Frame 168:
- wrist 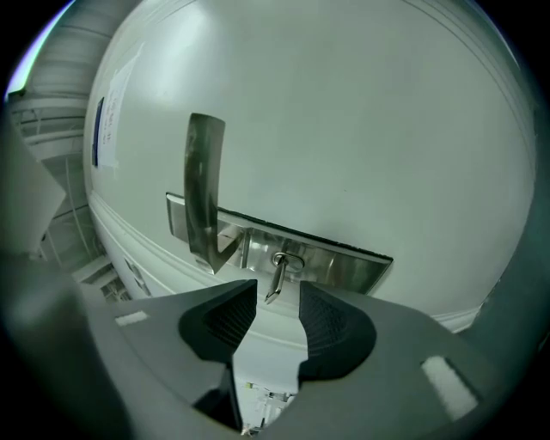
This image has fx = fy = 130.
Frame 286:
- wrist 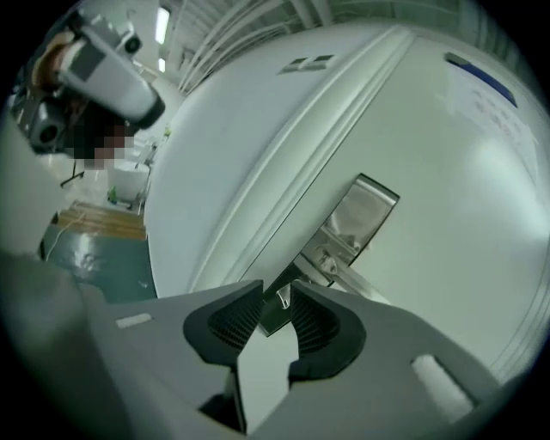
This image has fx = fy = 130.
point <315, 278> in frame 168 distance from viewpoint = 14.3 cm
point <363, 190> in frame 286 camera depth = 16.0 cm
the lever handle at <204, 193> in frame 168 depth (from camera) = 8.0 cm
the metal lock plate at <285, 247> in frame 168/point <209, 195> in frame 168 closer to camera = point <209, 195> in frame 168
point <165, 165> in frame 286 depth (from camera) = 83.7 cm
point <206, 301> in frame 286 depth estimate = 6.0 cm
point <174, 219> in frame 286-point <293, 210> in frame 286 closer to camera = point <293, 210> in frame 286
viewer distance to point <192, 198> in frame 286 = 43.3 cm
